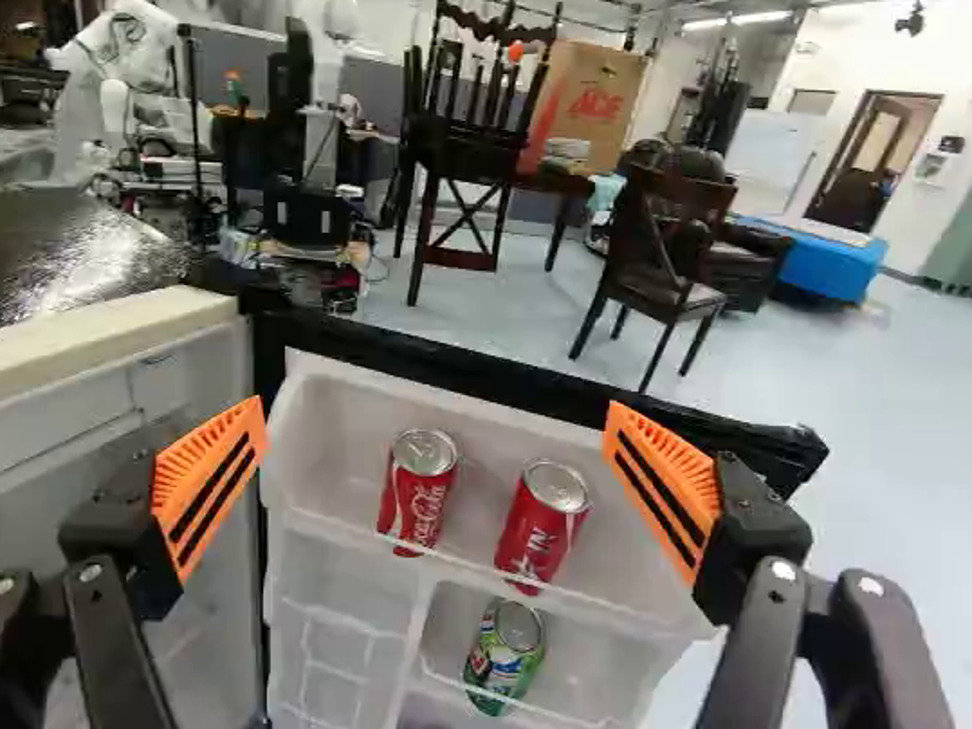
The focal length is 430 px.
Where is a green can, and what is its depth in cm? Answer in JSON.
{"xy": [505, 655], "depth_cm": 40.6}
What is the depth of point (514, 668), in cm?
40.4
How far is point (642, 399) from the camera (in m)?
0.346
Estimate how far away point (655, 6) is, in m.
6.742
